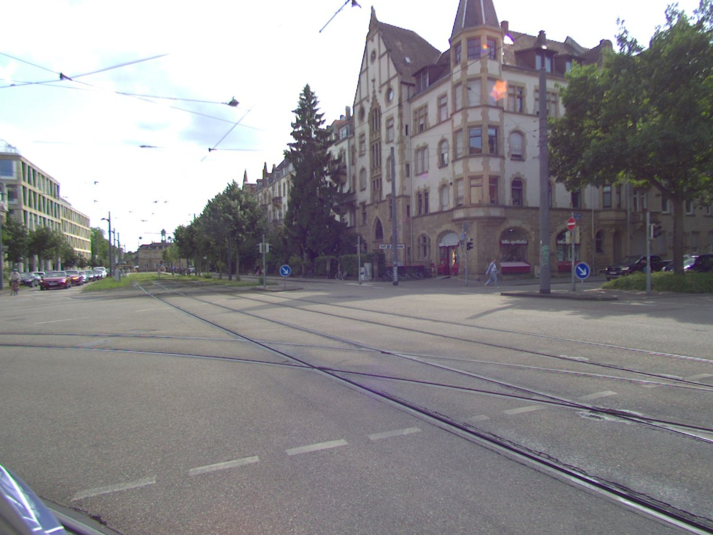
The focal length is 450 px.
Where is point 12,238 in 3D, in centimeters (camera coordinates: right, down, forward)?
(-3038, -253, 4124)

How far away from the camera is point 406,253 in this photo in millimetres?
40562

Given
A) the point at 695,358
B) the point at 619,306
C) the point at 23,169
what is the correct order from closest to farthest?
the point at 695,358
the point at 619,306
the point at 23,169

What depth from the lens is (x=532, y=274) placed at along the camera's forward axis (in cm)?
3465

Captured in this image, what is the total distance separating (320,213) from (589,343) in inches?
1618

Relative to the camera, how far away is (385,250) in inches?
1430

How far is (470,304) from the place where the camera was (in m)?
15.8

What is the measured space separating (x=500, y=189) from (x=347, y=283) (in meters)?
13.9

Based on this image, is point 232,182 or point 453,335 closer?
point 453,335

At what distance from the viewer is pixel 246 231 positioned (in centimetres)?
4004

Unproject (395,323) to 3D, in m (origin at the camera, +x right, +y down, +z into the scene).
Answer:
(0.94, 1.33, 10.95)

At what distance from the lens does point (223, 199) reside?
39.5 meters

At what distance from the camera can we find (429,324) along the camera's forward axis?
10648mm

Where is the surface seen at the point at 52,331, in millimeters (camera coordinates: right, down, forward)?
(-7481, 1523, 11458)

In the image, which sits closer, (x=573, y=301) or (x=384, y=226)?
(x=573, y=301)

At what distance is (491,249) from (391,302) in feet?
61.1

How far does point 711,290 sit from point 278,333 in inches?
771

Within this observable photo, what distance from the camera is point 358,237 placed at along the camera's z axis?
1881 inches

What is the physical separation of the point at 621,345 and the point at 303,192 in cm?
4226

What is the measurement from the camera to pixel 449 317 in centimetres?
1187

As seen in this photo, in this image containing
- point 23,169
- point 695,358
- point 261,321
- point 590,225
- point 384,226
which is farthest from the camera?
point 23,169

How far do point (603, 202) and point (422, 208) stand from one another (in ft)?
50.3

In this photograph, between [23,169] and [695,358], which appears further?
[23,169]
